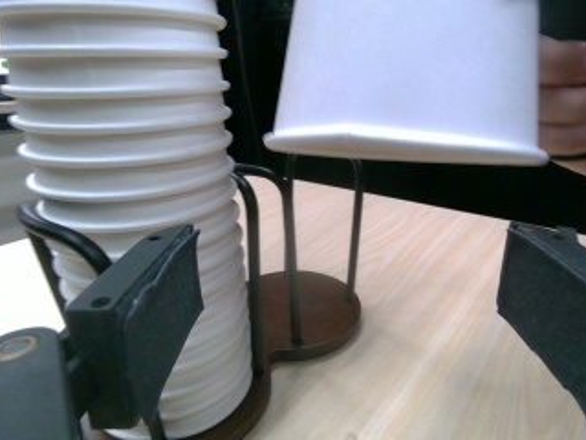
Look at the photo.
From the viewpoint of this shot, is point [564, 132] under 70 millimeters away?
No.
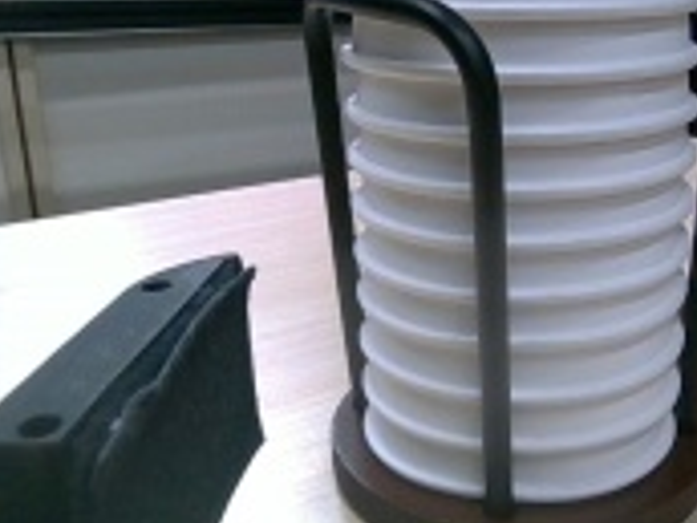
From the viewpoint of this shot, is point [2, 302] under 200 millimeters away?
No.
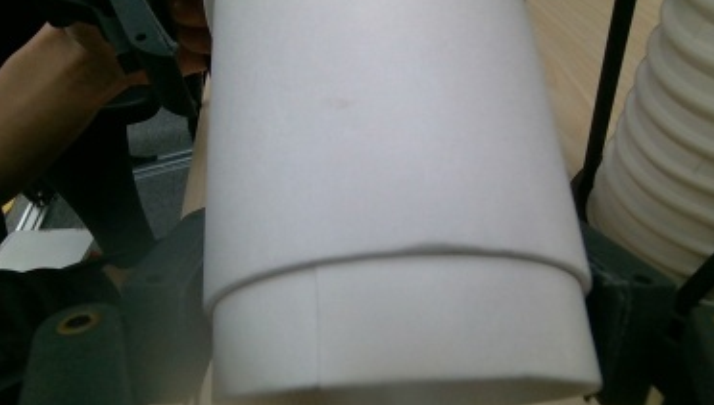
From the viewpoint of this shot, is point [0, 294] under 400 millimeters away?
Yes.
